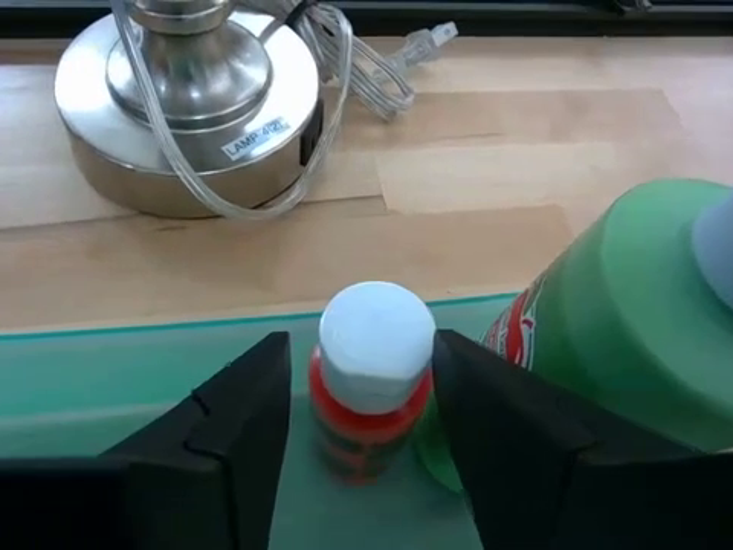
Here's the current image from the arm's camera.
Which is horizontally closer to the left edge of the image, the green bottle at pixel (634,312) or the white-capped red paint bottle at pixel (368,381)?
the white-capped red paint bottle

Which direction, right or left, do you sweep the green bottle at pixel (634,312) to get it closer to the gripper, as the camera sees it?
left

